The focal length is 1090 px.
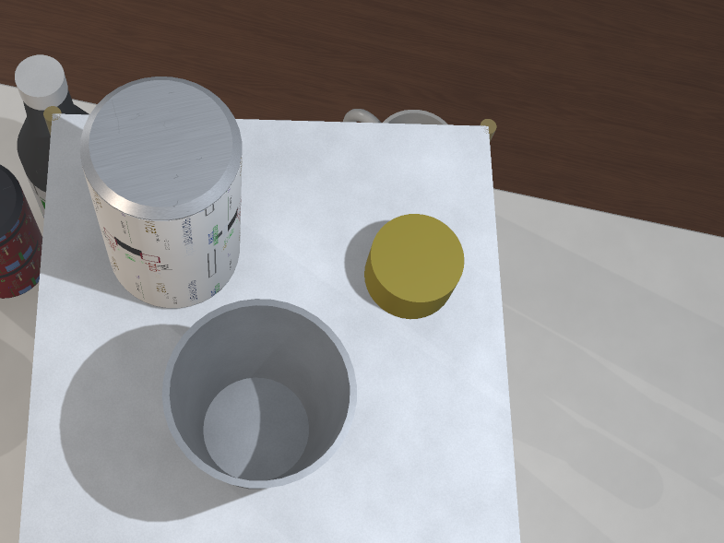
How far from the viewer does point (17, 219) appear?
0.762 metres

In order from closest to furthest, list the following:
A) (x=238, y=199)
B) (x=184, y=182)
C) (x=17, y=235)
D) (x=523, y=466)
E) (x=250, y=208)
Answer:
(x=184, y=182) < (x=238, y=199) < (x=250, y=208) < (x=17, y=235) < (x=523, y=466)

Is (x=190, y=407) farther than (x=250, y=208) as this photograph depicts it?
No

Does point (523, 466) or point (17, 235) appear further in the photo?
point (523, 466)

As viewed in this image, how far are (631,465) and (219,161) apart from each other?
546 mm

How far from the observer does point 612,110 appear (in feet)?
5.775

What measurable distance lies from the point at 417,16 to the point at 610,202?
0.437 meters

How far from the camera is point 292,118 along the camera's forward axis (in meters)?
1.689

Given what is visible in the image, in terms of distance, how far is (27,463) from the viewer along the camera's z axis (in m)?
0.514

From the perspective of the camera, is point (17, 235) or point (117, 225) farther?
point (17, 235)

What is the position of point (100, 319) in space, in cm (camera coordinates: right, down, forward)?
(-13.1, 2.4, 54.2)

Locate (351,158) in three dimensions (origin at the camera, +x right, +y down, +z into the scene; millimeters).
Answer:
(-5, -61, 589)

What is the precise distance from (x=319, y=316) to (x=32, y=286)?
38.7cm

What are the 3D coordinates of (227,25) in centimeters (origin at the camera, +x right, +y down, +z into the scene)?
(-21.4, -39.2, 173.3)

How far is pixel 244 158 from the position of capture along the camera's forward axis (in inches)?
22.91

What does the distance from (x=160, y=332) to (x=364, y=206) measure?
126mm

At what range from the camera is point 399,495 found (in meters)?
0.529

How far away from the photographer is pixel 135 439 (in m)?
0.524

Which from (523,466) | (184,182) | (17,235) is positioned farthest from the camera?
(523,466)

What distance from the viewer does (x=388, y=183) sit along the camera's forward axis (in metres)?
0.586

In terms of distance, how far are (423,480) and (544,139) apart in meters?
1.261

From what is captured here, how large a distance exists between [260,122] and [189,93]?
0.137 metres

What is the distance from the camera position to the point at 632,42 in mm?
1809
